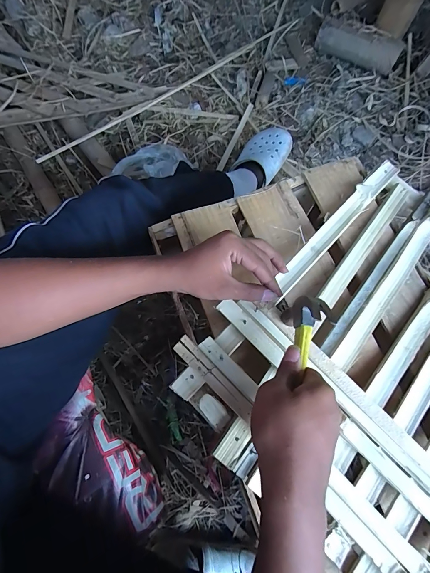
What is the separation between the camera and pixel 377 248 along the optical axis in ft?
1.536

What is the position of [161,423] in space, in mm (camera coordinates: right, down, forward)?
(-122, 313, 712)

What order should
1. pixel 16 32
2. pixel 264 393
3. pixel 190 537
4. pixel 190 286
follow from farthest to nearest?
pixel 16 32 → pixel 190 537 → pixel 190 286 → pixel 264 393

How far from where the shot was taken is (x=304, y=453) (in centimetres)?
24.1

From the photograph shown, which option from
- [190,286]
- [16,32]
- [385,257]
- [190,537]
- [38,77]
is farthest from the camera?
[16,32]

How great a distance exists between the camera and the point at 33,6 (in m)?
0.999

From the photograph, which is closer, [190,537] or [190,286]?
[190,286]

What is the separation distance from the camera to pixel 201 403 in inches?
14.24

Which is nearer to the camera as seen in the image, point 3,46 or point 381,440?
point 381,440

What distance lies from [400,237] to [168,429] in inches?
23.53

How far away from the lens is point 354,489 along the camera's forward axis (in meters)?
0.347

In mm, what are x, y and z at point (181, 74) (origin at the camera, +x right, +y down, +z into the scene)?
(-108, -673, 992)

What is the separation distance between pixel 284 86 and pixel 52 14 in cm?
78.1

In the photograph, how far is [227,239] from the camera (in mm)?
358

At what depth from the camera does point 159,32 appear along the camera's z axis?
103.2 cm

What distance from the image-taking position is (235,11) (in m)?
1.095

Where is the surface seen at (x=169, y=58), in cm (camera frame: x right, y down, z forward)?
(-14.9, -73.9, 101.1)

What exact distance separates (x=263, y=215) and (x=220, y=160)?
0.498 metres

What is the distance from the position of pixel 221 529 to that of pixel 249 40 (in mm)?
1393

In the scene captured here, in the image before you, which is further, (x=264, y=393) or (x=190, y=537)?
(x=190, y=537)

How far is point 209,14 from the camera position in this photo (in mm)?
1092

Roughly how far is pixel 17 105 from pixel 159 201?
65.9 cm

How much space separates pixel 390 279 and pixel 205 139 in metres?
0.685
